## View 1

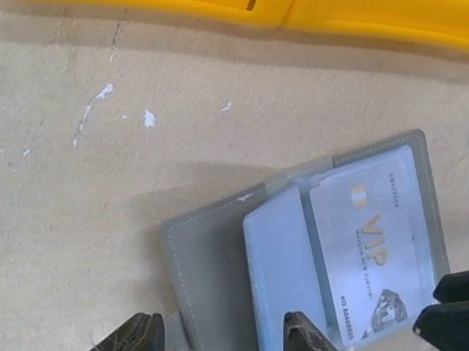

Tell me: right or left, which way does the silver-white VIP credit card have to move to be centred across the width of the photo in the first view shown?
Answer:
Left.
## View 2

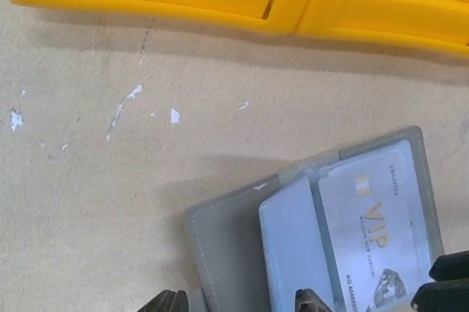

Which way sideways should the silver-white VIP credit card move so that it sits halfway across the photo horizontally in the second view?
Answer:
Left.
